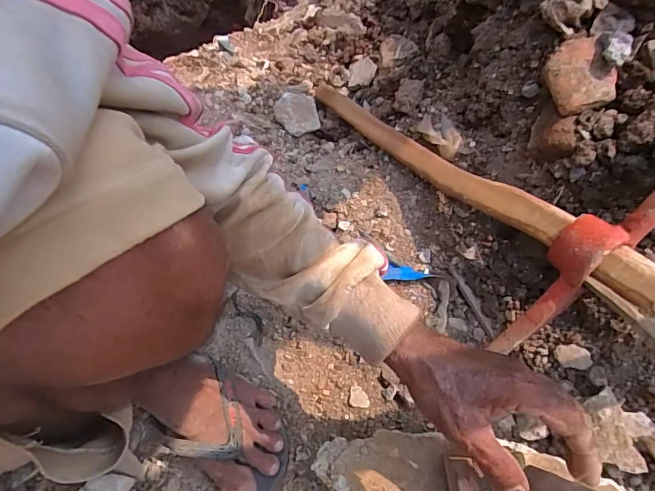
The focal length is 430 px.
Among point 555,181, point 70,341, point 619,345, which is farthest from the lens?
point 555,181

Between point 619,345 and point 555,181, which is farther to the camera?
point 555,181

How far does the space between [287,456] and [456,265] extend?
0.33 m

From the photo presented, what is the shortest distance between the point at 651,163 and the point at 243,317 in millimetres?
522

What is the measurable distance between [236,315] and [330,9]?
700mm

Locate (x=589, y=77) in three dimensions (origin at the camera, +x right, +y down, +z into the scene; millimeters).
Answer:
(307, -197, 505)

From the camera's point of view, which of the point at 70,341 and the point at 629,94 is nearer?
the point at 70,341

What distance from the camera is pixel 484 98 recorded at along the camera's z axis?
0.62 metres

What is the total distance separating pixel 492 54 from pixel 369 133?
21.0cm

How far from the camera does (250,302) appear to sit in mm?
598

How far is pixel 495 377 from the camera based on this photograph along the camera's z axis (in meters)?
0.31

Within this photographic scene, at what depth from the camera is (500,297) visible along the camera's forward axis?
57.4 cm

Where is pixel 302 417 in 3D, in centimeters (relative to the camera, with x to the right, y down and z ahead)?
(-3.0, 20.7, 51.9)

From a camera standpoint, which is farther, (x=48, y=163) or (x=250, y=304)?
(x=250, y=304)

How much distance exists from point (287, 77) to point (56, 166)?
0.81 meters

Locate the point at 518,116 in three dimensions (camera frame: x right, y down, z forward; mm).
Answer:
(262, -177, 591)

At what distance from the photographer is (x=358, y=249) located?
1.179ft

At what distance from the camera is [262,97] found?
0.82m

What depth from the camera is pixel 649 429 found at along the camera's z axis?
0.46 m

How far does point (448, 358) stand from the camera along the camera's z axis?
321 mm

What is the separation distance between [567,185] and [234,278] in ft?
1.35

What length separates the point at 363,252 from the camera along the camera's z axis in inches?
13.77

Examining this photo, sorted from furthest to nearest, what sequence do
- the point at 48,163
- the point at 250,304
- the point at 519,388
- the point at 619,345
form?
the point at 250,304 > the point at 619,345 > the point at 519,388 > the point at 48,163
